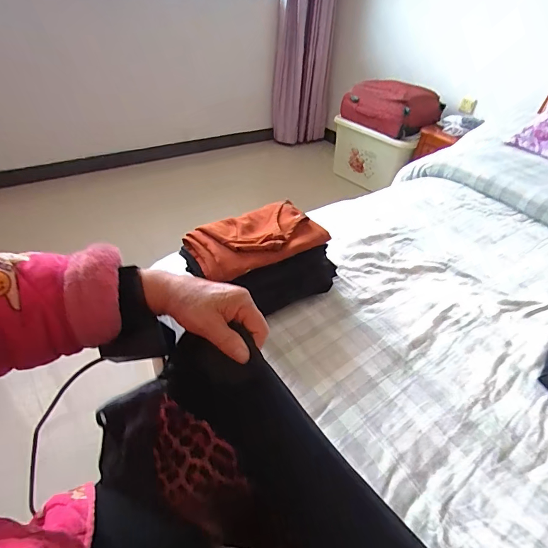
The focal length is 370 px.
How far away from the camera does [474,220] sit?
3.914ft

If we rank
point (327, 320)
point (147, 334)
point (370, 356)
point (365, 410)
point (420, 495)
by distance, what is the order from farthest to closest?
point (327, 320) → point (370, 356) → point (365, 410) → point (420, 495) → point (147, 334)

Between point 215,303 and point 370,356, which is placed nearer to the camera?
point 215,303

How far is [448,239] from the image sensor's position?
1083 millimetres

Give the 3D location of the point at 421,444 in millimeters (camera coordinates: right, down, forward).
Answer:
(226, 262, 576)

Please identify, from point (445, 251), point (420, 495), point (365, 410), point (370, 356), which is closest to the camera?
point (420, 495)

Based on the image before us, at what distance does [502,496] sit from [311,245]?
505 mm

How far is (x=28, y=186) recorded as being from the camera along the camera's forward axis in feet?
7.852

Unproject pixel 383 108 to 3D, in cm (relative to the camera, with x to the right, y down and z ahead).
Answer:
(70.3, -106.7, 241.1)

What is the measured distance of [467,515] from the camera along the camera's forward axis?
504 millimetres

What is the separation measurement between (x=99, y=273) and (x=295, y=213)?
54.2cm

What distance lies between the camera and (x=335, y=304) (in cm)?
80.4

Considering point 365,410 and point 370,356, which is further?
point 370,356

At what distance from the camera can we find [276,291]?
2.479 feet

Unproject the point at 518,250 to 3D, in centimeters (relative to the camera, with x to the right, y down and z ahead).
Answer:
(71.0, -6.9, 108.7)

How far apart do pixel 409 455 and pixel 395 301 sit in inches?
13.88

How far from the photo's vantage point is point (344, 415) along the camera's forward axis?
609mm

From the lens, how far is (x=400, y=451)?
0.566m

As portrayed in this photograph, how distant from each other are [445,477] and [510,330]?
402mm

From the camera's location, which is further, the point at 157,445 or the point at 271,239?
the point at 271,239

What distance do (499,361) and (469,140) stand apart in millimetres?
1603

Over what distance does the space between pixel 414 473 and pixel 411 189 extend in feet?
3.678

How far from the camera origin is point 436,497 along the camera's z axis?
52.0 centimetres
